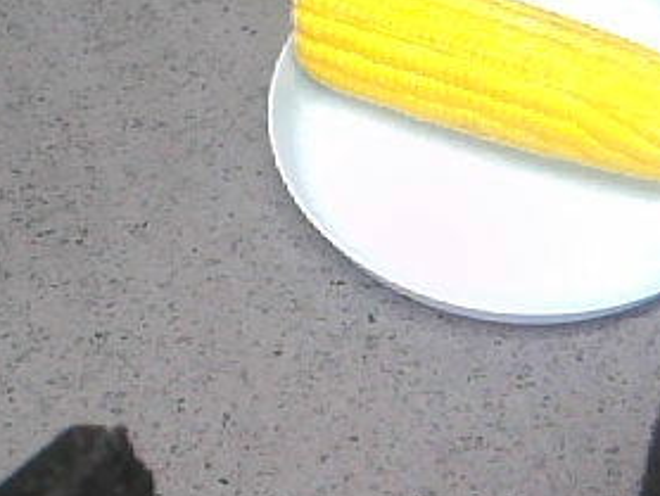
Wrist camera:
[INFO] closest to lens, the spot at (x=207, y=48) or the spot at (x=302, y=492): the spot at (x=302, y=492)
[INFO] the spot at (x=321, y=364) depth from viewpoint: 37.5 cm
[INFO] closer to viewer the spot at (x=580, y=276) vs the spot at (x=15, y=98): the spot at (x=580, y=276)
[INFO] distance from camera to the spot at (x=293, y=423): 36.4 cm
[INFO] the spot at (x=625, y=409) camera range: 35.8 cm
